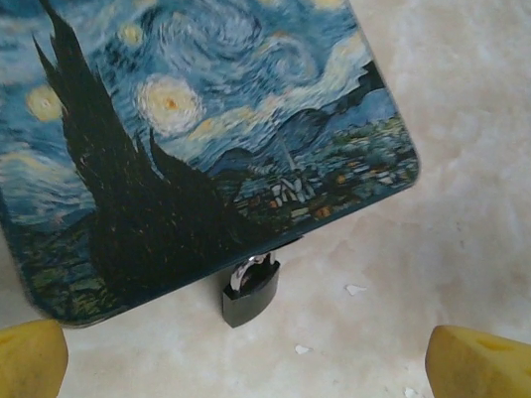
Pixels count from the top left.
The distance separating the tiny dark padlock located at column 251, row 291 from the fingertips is 8.9 cm.
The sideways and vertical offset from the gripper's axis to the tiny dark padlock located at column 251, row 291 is 0.2 cm to the right and 4.6 cm down.
